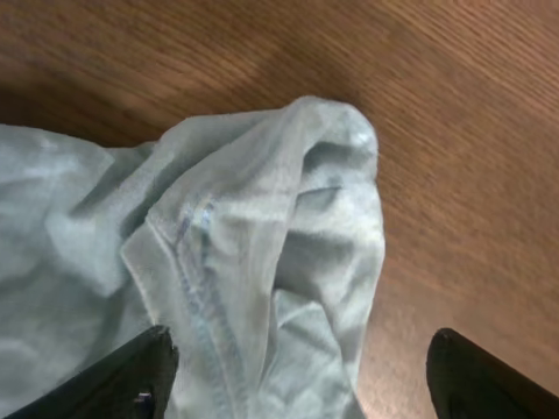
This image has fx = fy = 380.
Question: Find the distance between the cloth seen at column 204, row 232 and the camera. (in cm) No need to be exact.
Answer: 12

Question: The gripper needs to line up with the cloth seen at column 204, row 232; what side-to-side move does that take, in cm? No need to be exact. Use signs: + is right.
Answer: -3

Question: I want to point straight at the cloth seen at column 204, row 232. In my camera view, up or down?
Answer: up

